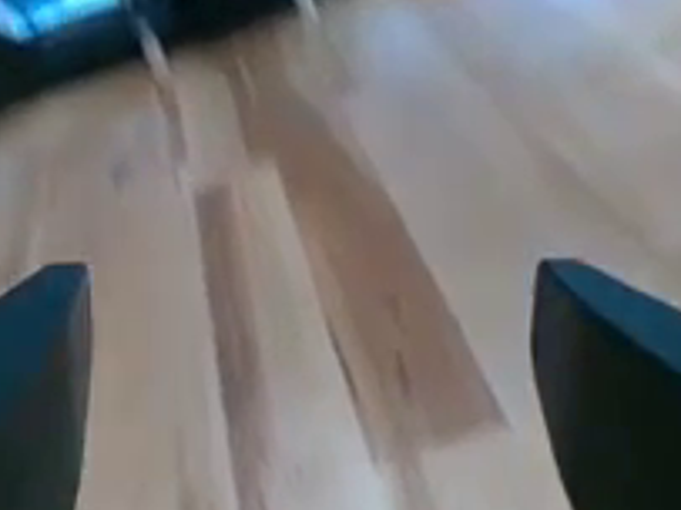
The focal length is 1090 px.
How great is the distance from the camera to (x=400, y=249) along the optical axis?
43.8 centimetres

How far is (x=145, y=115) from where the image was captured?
24.94 inches

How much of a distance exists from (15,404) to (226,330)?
1.149ft

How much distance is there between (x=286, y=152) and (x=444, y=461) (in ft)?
0.779

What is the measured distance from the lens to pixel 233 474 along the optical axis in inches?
14.02

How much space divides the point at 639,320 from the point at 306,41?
58.1 centimetres

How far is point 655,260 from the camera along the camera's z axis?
1.271ft

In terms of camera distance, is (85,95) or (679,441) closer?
(679,441)

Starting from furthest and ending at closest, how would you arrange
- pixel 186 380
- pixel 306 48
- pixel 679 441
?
pixel 306 48
pixel 186 380
pixel 679 441

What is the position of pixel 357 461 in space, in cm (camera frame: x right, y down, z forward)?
(0.4, 6.2, 34.7)

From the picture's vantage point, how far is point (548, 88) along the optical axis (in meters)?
0.515

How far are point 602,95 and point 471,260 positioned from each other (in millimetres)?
124

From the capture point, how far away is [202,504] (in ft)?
1.148

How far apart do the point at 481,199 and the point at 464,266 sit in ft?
0.155

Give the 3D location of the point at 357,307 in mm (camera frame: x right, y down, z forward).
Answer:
(5, 18, 414)

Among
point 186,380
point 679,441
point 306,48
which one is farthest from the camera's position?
point 306,48

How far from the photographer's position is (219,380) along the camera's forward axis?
0.400 m

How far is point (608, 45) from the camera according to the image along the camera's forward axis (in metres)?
0.538

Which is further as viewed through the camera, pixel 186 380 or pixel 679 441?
pixel 186 380

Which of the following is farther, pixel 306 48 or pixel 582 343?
pixel 306 48

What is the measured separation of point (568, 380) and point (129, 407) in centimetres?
32.0

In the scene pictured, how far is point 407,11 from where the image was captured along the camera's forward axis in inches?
25.64

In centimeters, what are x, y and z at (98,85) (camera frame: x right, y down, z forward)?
(-16.1, -11.2, 70.4)
